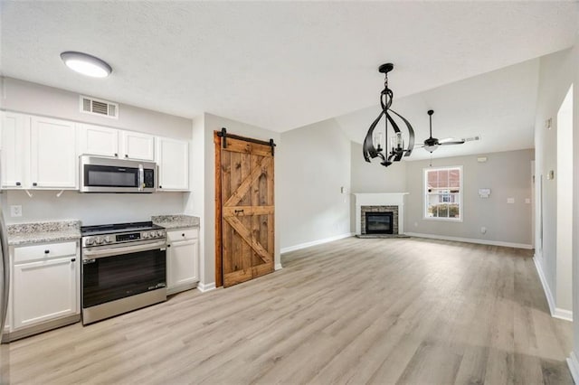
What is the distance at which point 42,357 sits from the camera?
203 cm

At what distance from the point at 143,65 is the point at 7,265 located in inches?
75.6

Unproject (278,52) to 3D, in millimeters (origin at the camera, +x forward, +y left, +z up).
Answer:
(2066, 97, 1200)

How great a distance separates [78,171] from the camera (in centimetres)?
274

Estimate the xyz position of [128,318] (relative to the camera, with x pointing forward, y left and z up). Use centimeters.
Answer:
(266, 178, -140)

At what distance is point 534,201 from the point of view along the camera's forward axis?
603cm

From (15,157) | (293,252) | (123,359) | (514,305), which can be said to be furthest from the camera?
(293,252)

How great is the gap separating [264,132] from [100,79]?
229 cm

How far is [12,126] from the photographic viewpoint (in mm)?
2385

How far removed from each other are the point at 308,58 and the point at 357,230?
6512 mm

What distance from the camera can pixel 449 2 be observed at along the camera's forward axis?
1.52m

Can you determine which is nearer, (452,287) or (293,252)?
(452,287)

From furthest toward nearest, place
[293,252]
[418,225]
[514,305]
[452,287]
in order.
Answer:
[418,225] > [293,252] > [452,287] > [514,305]

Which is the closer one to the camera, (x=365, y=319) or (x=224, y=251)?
(x=365, y=319)

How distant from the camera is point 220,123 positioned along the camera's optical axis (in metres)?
3.61

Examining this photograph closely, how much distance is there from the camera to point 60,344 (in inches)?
86.7

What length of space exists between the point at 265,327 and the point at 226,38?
105 inches

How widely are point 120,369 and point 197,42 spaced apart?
105 inches

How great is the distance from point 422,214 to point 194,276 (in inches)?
283

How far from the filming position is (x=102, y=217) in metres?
3.10

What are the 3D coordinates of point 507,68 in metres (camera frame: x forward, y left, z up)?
(3.79, -3.44, 1.96)

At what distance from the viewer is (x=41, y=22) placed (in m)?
1.69

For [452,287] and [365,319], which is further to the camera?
[452,287]
